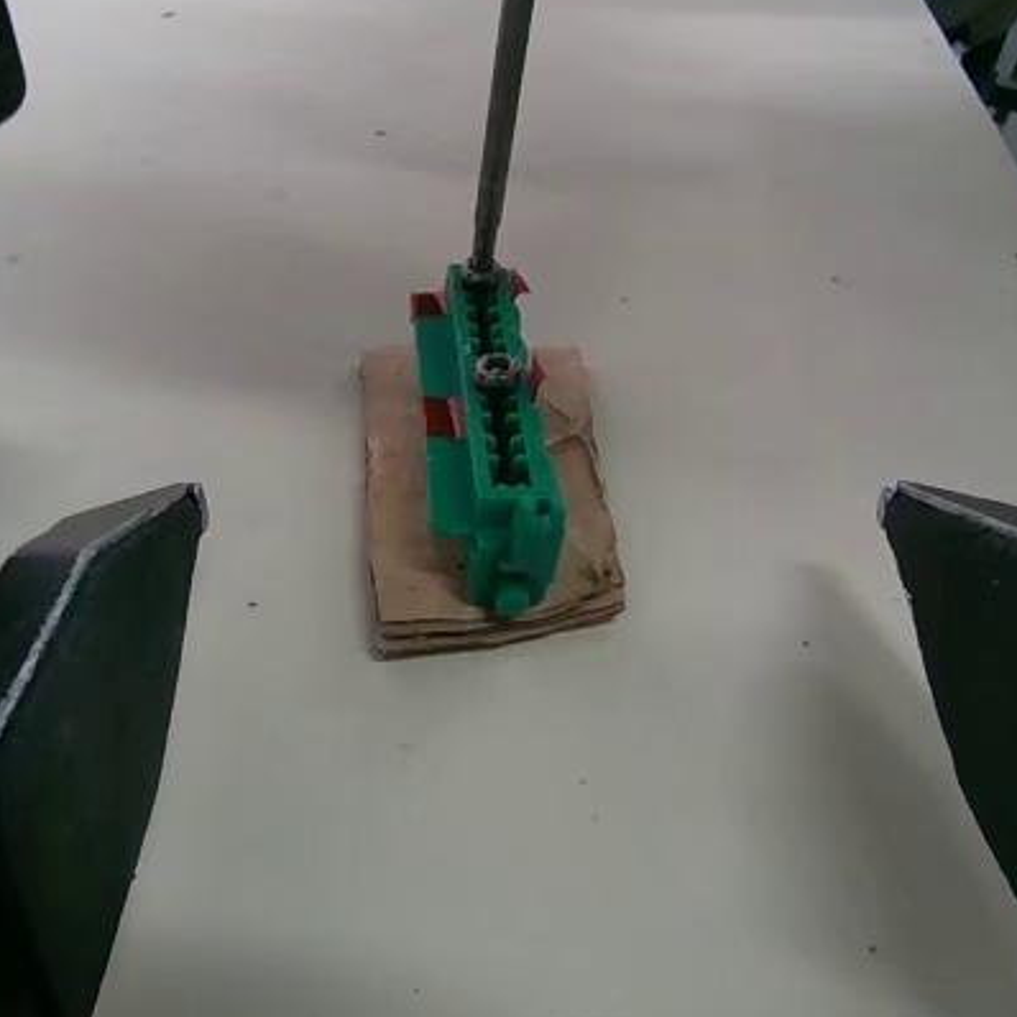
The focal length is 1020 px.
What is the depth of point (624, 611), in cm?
11.0
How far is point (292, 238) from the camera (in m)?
0.165
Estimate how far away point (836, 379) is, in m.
0.142
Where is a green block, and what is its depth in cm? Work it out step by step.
Position in the image: (494, 481)
Opposite edges: (428, 452), (543, 429)
Size in pixels = √((543 − 428)² + (452 − 429)²) = 117 px
Actual size ≈ 1.3 cm
Depth = focal length × actual size ÷ size in pixels = 1020 × 1.3 ÷ 117 = 11.3 cm
